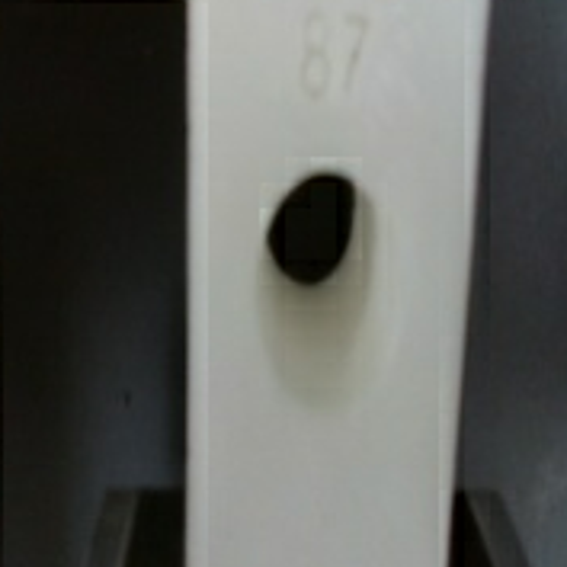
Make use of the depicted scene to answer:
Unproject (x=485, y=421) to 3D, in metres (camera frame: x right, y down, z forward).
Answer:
(0.036, 0.014, 0.092)

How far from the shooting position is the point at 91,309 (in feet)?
0.28

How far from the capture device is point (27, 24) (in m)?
0.08

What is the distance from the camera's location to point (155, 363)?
3.48 inches

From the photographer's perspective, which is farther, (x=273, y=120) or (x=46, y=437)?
(x=46, y=437)

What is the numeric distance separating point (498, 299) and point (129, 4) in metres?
0.07

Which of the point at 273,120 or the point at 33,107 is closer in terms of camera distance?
the point at 273,120

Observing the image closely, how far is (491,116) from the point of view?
0.08m

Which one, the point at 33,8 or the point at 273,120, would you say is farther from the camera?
the point at 33,8

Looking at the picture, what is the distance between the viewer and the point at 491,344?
90mm

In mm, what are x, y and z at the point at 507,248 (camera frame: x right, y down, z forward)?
(38, -3, 87)

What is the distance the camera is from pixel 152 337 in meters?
0.09

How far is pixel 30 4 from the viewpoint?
0.259ft

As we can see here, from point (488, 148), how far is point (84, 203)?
6.7 cm

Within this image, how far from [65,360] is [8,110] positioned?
2.5 centimetres

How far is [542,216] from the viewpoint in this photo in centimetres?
8.6
